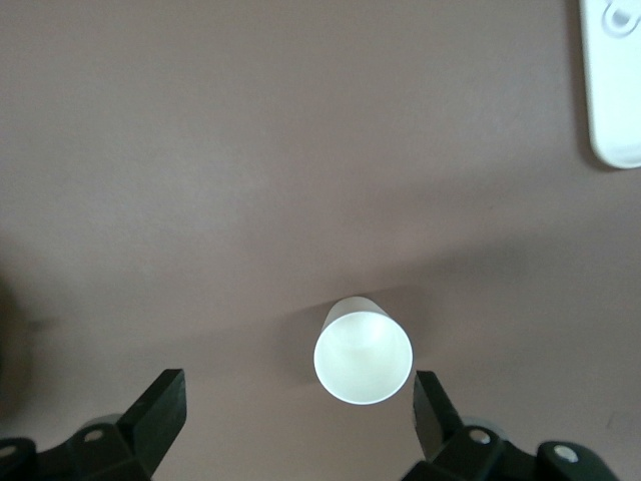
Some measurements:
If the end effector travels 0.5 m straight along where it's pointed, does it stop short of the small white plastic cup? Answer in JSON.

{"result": false}

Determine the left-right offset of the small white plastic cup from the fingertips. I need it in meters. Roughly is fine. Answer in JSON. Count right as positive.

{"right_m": 0.05}

